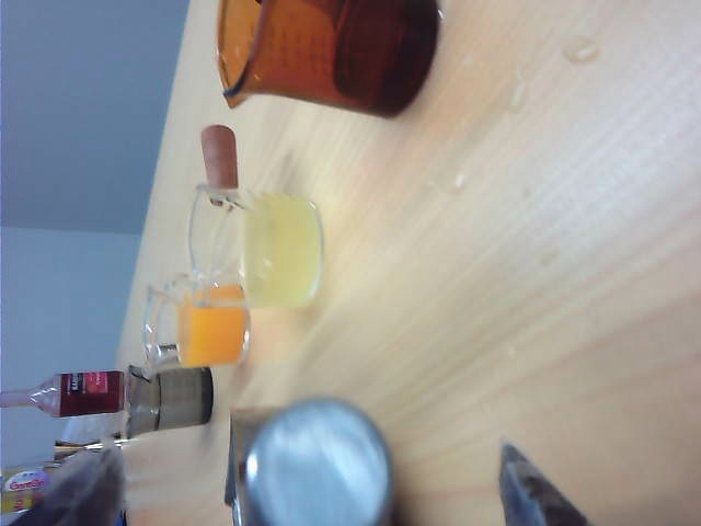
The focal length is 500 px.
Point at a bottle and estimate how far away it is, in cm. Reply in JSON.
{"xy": [69, 393], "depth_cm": 103.9}
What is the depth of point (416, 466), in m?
0.172
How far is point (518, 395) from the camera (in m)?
0.135
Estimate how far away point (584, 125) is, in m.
0.121
